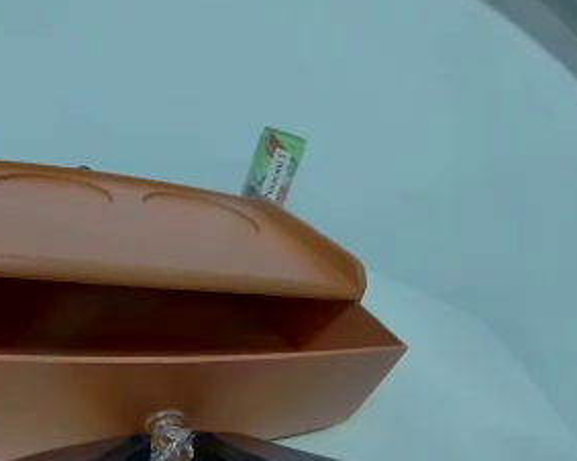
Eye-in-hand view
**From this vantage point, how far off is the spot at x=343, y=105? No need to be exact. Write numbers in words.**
Five hundred ninety-eight millimetres.

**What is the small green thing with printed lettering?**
A small printed packet or box

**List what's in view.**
Orange-brown container, small green packet, clear shiny knob, pale surface

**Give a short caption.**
Partly open orange-brown container on a pale surface

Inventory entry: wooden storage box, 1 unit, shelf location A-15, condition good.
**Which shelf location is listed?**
The listed shelf location is A-15.

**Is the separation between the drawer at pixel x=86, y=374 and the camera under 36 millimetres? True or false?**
False.

